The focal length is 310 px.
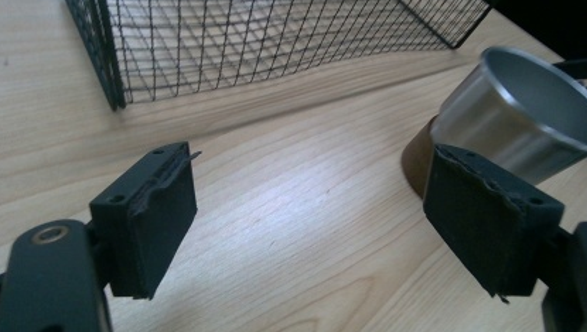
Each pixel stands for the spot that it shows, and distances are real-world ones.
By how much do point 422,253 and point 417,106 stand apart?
0.467 ft

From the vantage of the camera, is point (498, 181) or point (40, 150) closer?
point (498, 181)

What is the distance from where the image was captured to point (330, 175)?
0.650 feet

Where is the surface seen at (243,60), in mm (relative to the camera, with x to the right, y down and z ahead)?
(-39, -82, 238)

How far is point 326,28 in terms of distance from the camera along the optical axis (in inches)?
11.85

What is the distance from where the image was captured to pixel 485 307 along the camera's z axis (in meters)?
0.17

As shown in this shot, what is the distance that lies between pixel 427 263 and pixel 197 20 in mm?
248

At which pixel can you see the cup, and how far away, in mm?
(515, 112), 143 mm

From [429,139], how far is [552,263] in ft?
0.45

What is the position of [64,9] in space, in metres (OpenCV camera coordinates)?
(-0.164, -0.112, 0.217)

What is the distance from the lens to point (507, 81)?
0.659 feet

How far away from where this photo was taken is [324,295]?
0.502 ft

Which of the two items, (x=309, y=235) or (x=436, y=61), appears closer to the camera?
(x=309, y=235)

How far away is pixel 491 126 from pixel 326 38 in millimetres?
184

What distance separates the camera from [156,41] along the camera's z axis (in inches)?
8.74

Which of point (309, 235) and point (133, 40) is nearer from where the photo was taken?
point (309, 235)

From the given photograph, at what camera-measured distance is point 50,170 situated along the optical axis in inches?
5.91

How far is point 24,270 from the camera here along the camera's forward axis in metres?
0.06
